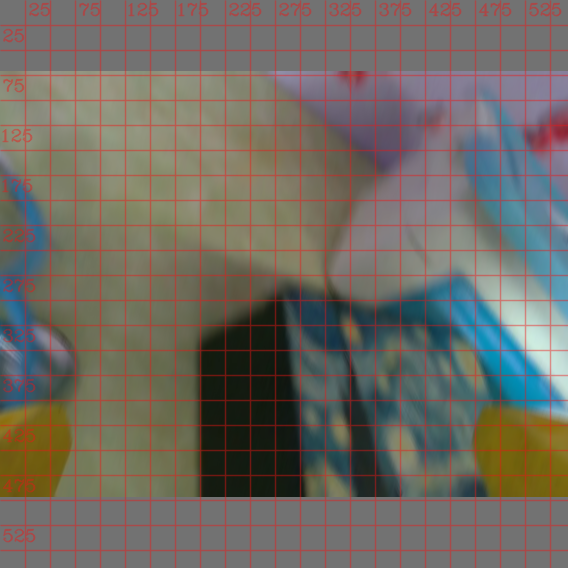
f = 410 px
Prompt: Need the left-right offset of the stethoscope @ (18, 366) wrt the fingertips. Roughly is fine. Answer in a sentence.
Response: The left-right offset of the stethoscope @ (18, 366) with respect to the end effector is 5 inches left.

